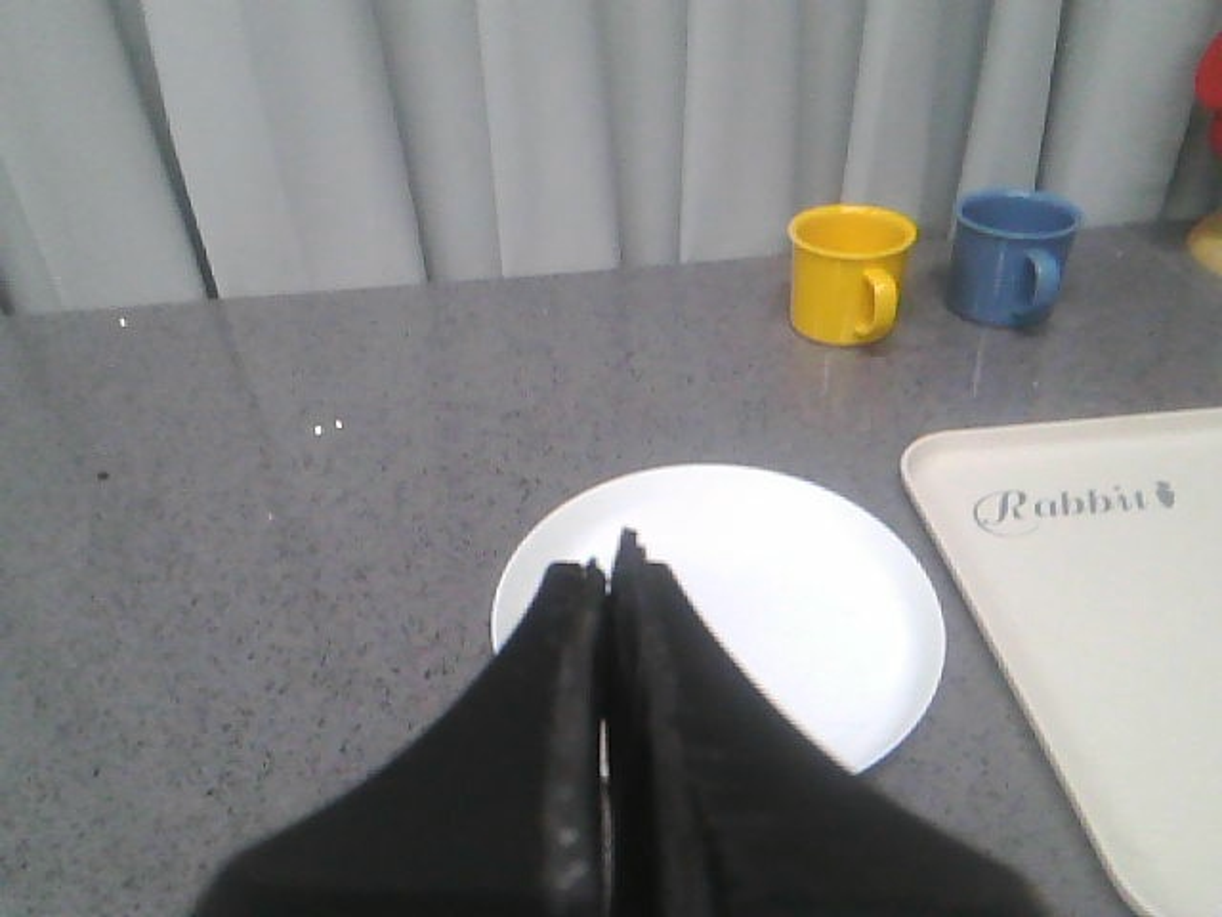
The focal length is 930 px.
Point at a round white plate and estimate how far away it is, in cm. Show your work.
Location: (821, 602)
Edges: (537, 525), (941, 664)
Apparent size = √((941 - 537)² + (664 - 525)²) = 427 px
Physical size ≈ 18.3 cm
Depth = focal length × physical size / apparent size = 930 × 18.3 / 427 = 39.9 cm
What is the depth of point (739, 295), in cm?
65.6
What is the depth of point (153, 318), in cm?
67.3
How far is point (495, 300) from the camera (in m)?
0.670
